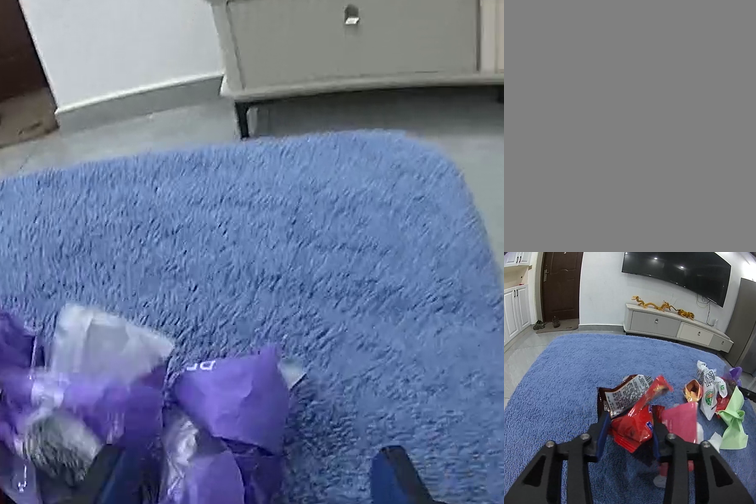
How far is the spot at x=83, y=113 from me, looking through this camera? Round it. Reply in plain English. The spot at x=83, y=113 sits about 160 cm away.
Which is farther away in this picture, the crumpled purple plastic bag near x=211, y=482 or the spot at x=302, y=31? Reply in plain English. The spot at x=302, y=31 is farther.
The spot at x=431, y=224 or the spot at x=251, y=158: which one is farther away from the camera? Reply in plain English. I'd go with the spot at x=251, y=158.
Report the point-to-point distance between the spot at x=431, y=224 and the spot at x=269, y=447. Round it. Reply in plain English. That's roughly 12 cm.
